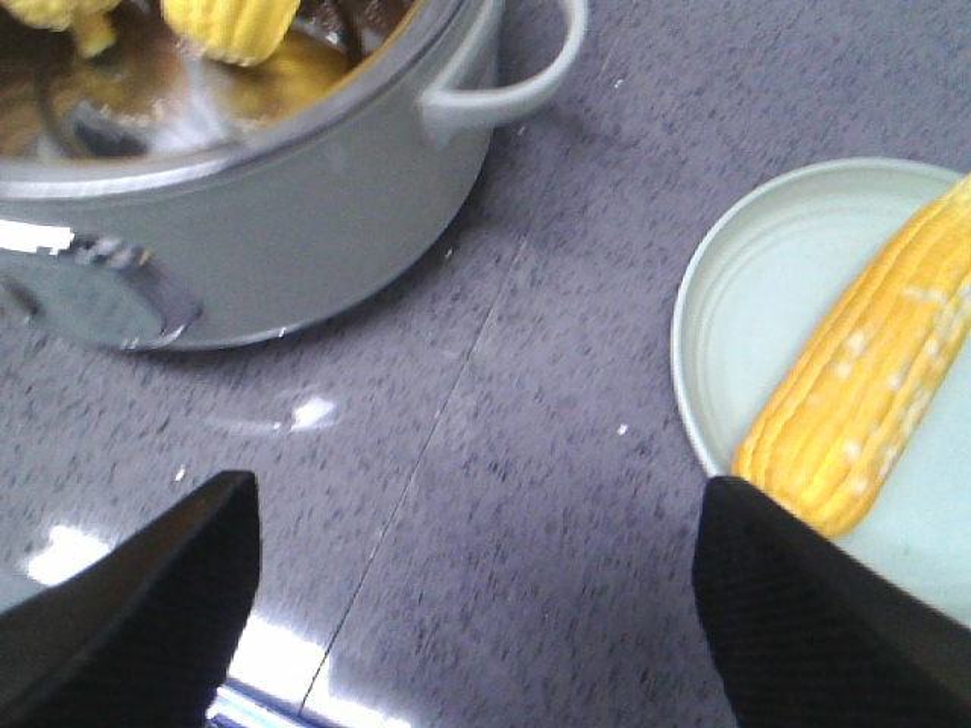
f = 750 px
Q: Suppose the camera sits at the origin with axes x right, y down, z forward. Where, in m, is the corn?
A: (0.116, 0.036, 0.264)
